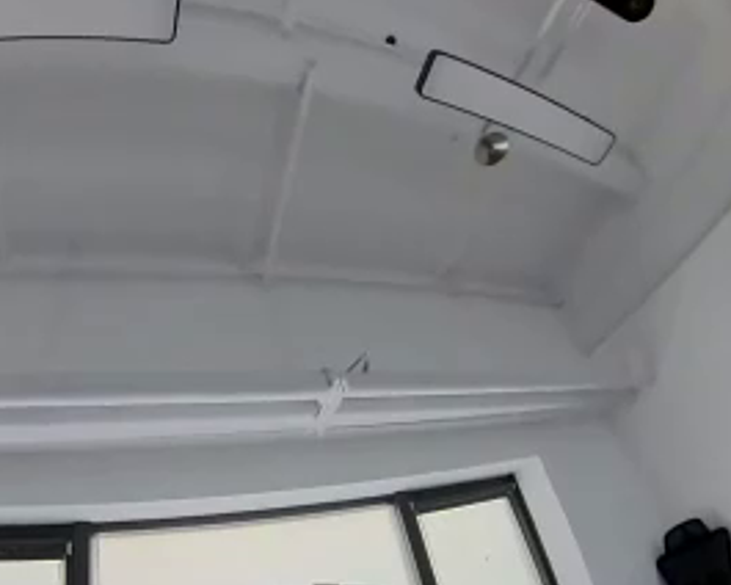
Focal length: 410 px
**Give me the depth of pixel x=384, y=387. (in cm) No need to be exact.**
170 centimetres.

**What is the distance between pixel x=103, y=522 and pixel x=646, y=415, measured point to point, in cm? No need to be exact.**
362 centimetres.

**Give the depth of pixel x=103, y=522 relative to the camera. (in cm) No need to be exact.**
148 centimetres.

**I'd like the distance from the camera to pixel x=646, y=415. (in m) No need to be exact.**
2.81 metres.

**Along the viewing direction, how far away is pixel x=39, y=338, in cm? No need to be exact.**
166 centimetres.

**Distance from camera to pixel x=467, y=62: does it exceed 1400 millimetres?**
Yes.

